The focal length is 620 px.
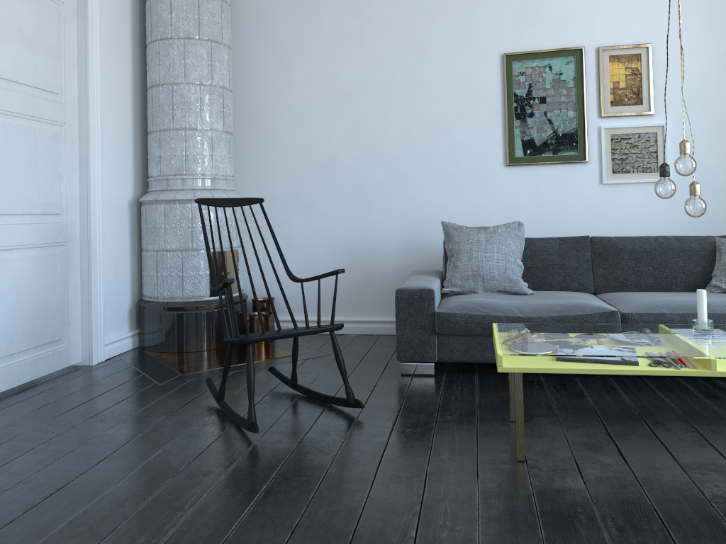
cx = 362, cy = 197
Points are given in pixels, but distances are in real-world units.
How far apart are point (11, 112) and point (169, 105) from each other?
1.10 m

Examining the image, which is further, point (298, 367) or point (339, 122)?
point (339, 122)

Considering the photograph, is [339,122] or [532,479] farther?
[339,122]

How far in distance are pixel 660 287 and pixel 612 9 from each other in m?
1.95

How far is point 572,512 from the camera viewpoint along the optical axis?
185cm

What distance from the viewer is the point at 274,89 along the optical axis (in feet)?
15.8

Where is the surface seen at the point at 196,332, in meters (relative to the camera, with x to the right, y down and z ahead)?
(-1.12, 0.90, 4.17)

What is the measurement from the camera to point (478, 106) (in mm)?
4532

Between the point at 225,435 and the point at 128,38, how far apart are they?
300cm

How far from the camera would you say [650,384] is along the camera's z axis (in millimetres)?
3174

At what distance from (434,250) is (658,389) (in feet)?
6.04

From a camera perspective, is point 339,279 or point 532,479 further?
point 339,279

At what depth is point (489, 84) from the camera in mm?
4520

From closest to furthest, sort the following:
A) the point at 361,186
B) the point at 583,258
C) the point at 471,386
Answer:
the point at 471,386
the point at 583,258
the point at 361,186

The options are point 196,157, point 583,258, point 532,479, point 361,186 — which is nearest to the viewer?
point 532,479

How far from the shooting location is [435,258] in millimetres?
4564

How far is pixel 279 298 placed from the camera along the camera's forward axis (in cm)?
477

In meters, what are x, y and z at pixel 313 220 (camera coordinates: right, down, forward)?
(-0.37, 0.17, 4.73)

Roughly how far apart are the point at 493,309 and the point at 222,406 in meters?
1.49

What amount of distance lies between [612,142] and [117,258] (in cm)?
349

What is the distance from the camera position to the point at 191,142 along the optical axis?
428cm

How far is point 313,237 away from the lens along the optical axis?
473 cm

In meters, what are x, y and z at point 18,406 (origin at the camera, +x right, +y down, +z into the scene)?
(-1.68, 1.02, 3.05)
